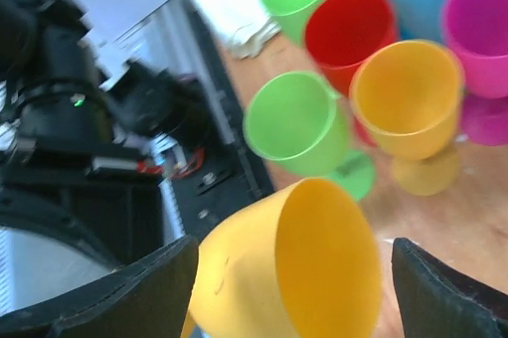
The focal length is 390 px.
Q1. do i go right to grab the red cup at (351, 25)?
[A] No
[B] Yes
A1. [B]

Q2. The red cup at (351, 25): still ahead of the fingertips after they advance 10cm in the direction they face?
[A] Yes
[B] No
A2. [A]

